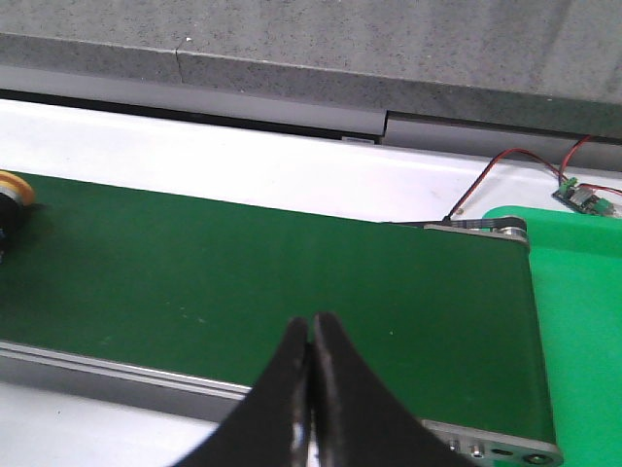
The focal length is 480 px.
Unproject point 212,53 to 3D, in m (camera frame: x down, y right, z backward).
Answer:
(-0.177, -0.100, -0.504)

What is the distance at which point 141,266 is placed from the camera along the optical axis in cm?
34.7

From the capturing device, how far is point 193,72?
515mm

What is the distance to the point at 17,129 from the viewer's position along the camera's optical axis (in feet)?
1.83

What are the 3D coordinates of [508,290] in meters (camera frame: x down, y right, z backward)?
(0.048, 0.140, -0.336)

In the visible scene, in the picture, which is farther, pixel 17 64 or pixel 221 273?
pixel 17 64

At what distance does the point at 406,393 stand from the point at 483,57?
0.37 m

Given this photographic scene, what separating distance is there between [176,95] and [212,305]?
322mm

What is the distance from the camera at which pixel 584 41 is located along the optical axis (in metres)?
0.54

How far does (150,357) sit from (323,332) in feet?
0.76

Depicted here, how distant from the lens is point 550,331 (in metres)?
0.39

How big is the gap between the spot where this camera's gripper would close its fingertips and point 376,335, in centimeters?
20.5

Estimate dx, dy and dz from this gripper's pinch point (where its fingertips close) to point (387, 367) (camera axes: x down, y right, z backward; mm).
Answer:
(58, 46, -181)

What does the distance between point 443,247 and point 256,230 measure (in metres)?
0.14

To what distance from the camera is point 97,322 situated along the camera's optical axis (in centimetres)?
31.6

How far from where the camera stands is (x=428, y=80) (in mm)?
476

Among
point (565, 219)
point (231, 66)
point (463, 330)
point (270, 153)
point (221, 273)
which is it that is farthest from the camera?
point (270, 153)

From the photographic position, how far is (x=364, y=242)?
36.5cm

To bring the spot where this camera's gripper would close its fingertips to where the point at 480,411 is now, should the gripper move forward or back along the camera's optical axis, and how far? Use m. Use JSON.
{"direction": "forward", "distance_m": 0.163}

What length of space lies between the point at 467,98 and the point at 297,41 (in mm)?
192

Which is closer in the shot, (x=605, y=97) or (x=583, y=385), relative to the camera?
(x=583, y=385)

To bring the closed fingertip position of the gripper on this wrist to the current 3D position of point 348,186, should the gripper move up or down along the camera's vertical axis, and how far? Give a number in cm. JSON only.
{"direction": "up", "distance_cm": 7.0}

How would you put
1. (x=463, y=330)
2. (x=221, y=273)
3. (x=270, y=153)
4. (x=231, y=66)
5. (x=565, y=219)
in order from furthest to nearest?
(x=270, y=153), (x=231, y=66), (x=565, y=219), (x=221, y=273), (x=463, y=330)

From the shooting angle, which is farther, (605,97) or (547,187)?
(547,187)

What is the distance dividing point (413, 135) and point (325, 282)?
10.73 inches

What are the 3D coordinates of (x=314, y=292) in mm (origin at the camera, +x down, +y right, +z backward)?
(49, 5, -334)

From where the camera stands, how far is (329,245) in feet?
1.19
